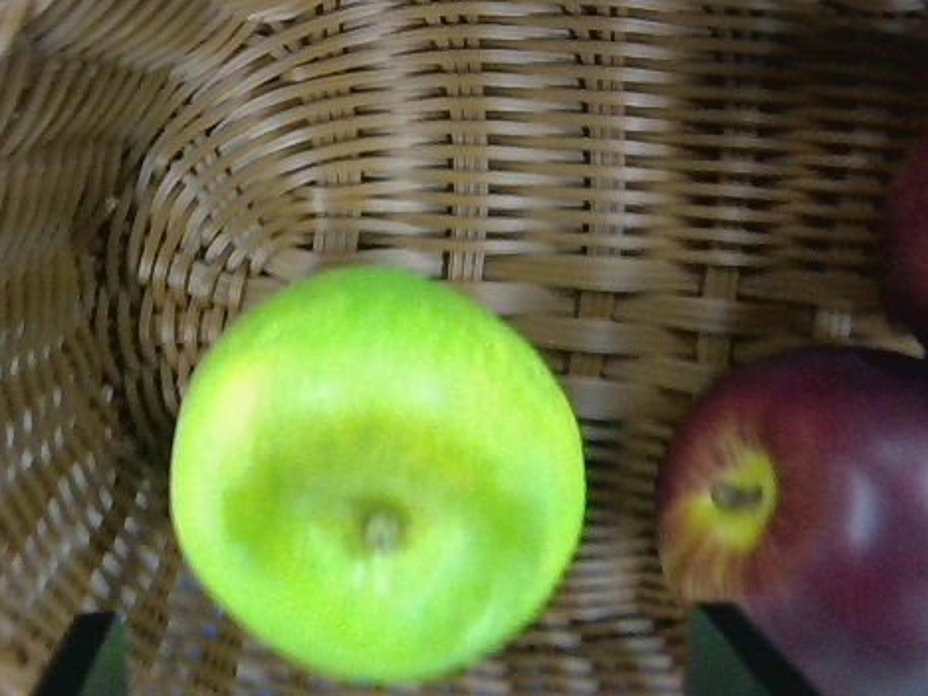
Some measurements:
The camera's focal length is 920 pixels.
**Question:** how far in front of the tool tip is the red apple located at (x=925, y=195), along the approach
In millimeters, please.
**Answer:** 42 millimeters

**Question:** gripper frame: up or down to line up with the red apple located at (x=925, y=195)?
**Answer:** up

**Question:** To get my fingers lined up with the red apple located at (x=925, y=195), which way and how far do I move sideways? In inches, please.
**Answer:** right: 4.5 inches

